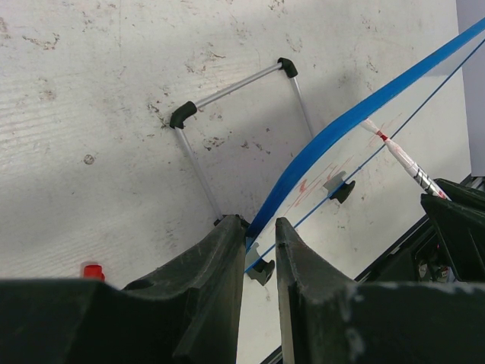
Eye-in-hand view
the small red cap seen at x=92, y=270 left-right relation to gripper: Left.
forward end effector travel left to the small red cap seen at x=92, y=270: 1.3 centimetres.
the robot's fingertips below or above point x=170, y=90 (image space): Below.
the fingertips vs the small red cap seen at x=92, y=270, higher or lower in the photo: Higher.
